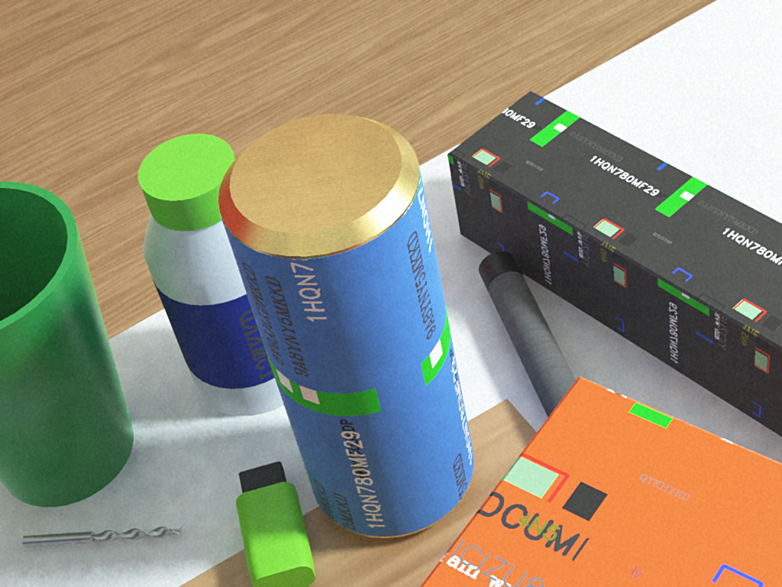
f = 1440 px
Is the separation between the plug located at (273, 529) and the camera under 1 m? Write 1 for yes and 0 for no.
1

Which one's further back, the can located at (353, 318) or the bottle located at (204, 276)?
the bottle

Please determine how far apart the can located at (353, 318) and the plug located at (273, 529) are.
~0.102 m

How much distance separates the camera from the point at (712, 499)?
~0.243 m

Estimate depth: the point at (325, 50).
~1.897 m

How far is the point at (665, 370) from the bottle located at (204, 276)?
~0.157 m

